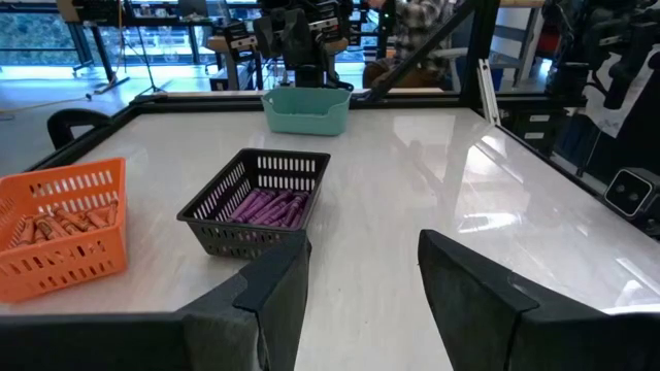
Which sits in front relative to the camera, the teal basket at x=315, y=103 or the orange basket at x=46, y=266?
The orange basket
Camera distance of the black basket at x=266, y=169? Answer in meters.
0.433 meters
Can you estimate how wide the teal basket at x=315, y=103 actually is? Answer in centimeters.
15.2 centimeters
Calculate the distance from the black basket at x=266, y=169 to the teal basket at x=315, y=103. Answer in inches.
11.4 inches
